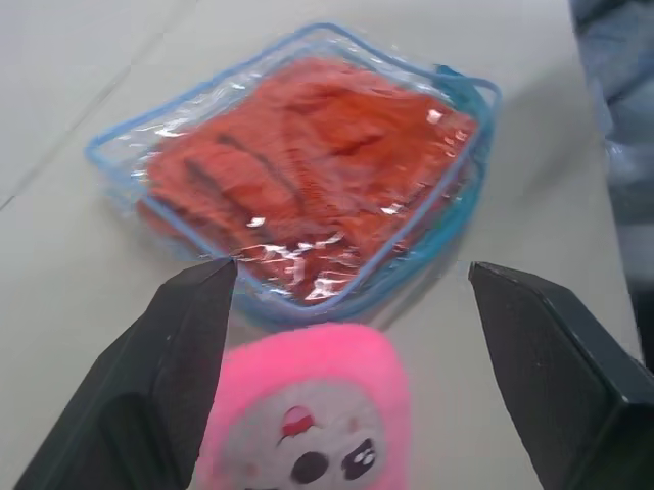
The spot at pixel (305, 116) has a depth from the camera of 25 centimetres.
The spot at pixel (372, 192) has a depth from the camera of 22 centimetres.
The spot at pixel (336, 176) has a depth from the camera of 22 centimetres.
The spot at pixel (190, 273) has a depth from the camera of 9 centimetres.
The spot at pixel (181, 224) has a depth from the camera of 21 centimetres.
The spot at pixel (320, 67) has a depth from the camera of 28 centimetres.
